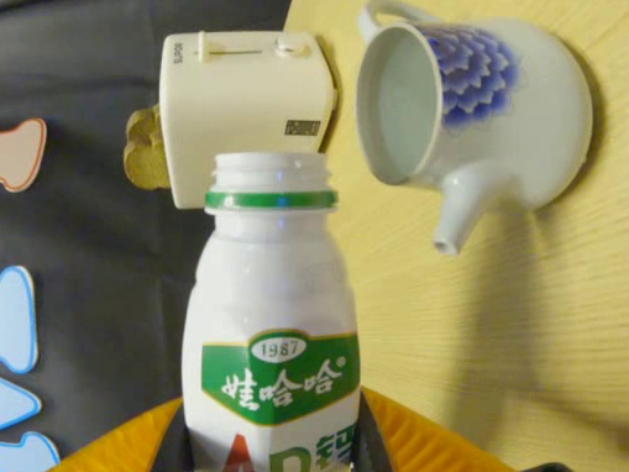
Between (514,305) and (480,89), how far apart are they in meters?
0.138

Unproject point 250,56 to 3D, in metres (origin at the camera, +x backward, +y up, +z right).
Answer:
(-0.349, 0.202, -0.059)

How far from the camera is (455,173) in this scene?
14.3cm

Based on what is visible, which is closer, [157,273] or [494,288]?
[494,288]

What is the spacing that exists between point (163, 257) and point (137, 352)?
0.158 meters

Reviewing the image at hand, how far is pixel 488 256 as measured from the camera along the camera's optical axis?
0.219 m

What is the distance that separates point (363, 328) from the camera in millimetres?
386

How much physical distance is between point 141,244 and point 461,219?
1.617ft

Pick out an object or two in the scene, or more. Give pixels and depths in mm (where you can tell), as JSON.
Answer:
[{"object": "lidless teapot", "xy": [472, 106], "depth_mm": 127}, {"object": "desk", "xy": [620, 298]}]

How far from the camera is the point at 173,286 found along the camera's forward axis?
0.522m

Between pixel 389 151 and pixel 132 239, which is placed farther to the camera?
pixel 132 239

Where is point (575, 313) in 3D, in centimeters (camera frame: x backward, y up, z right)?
(-15.8, -4.2, 12.8)

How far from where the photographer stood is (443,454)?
96 mm

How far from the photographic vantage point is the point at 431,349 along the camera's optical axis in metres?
0.277

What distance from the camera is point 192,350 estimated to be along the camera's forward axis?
0.349 ft

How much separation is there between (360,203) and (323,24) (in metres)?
0.243

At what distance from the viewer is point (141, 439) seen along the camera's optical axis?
10.0cm

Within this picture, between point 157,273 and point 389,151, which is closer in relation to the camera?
point 389,151
